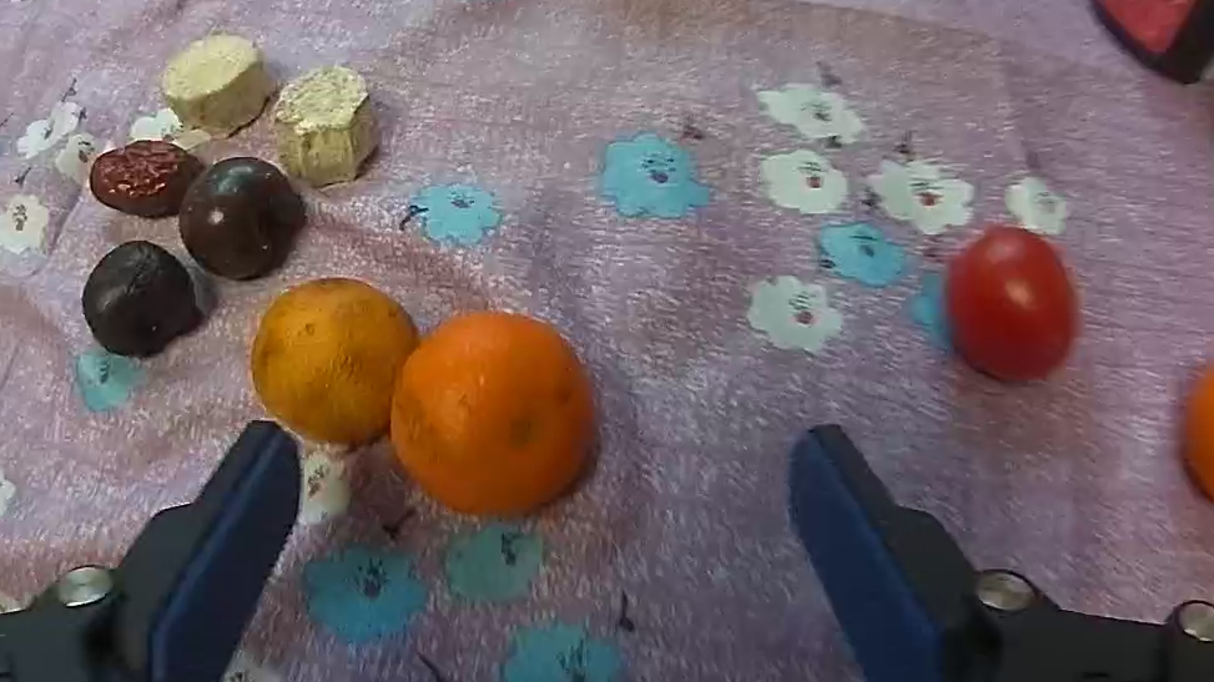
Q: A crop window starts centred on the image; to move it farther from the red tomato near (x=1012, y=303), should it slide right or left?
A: left
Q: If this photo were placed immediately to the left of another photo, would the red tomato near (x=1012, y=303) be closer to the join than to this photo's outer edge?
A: yes
